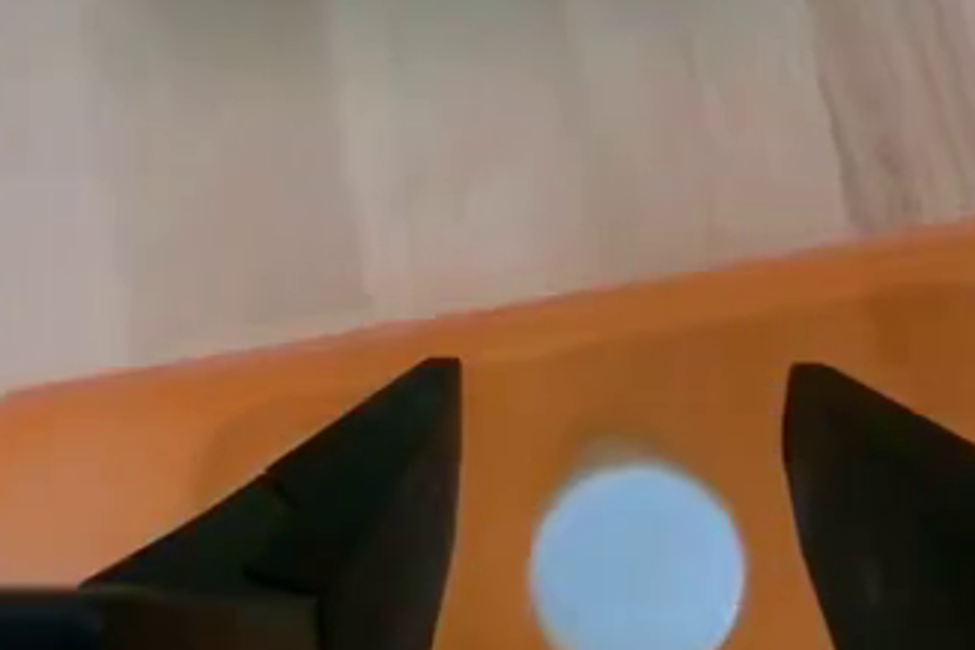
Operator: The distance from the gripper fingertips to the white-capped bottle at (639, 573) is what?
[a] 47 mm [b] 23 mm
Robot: b
